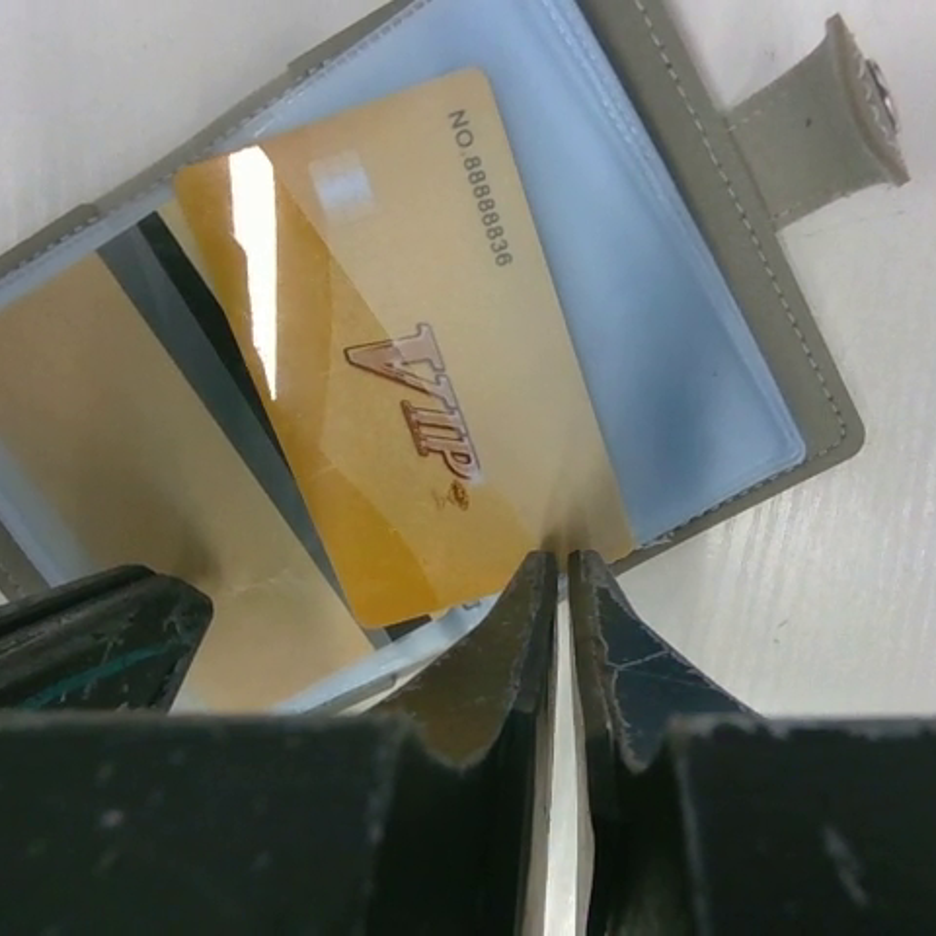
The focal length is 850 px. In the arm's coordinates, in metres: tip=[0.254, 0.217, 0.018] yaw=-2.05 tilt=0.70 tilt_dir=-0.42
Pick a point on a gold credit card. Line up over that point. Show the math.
Gold credit card: at (357, 234)
Spot straight below the gripper: (564, 545)
Gap right in the picture ≈ -0.033 m
Gap up in the picture ≈ 0.057 m
Picture right, in the arm's axes = (cos(yaw), sin(yaw)) = (cos(-2.05), sin(-2.05)) = (-0.461, -0.887)
Picture up, in the arm's axes = (-sin(yaw), cos(yaw)) = (0.887, -0.461)
Move = gap right · picture right + gap up · picture up = -0.033 · (-0.461, -0.887) + 0.057 · (0.887, -0.461) = (0.066, 0.003) m
Goal = tip + move = (0.254, 0.217) + (0.066, 0.003) = (0.320, 0.220) m
Distance to move = √(0.066² + 0.003²) = 0.066 m
Already lined up (within 0.02 m)? 0.066 ≥ 0.02, so no
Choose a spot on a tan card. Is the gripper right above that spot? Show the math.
Tan card: at (71, 381)
Spot straight below the gripper: (564, 545)
Gap right in the picture ≈ -0.087 m
Gap up in the picture ≈ 0.033 m
Picture right, in the arm's axes = (cos(yaw), sin(yaw)) = (cos(-2.05), sin(-2.05)) = (-0.461, -0.887)
Picture up, in the arm's axes = (-sin(yaw), cos(yaw)) = (0.887, -0.461)
Move = gap right · picture right + gap up · picture up = -0.087 · (-0.461, -0.887) + 0.033 · (0.887, -0.461) = (0.069, 0.062) m
Goal = tip + move = (0.254, 0.217) + (0.069, 0.062) = (0.323, 0.279) m
Distance to move = √(0.069² + 0.062²) = 0.093 m
Lined up (within 0.02 m)? 0.093 ≥ 0.02, so no
